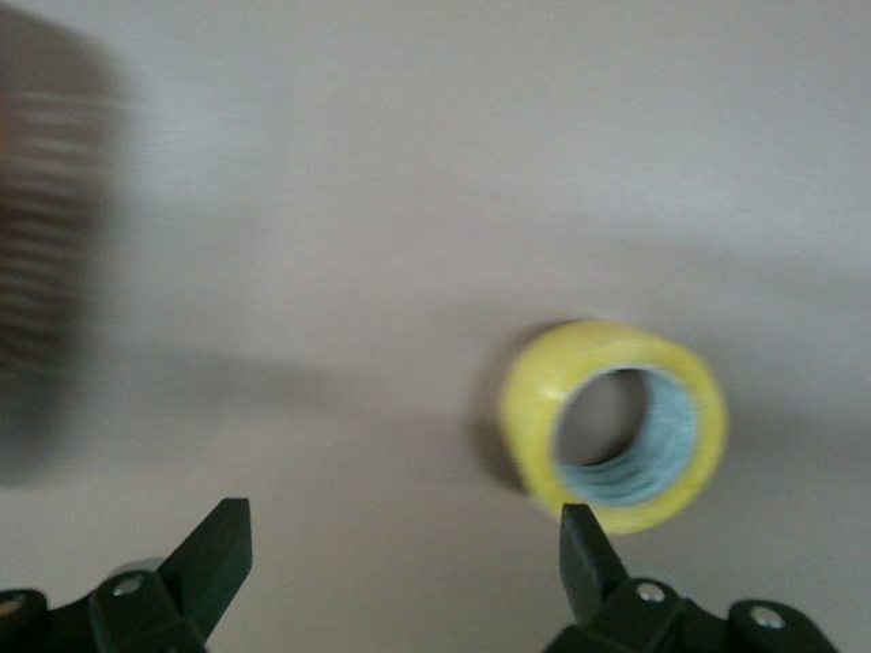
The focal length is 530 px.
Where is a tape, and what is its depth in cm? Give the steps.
Position in the image: (648, 483)
Endpoints: (502, 393), (717, 462)
Apparent size = √((717 - 502)² + (462 - 393)²) = 226 px
Physical size ≈ 11.9 cm
Distance from the camera = focal length × physical size / apparent size = 530 × 11.9 / 226 = 27.9 cm
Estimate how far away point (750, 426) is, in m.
0.325
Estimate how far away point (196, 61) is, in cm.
26.0
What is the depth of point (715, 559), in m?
0.341
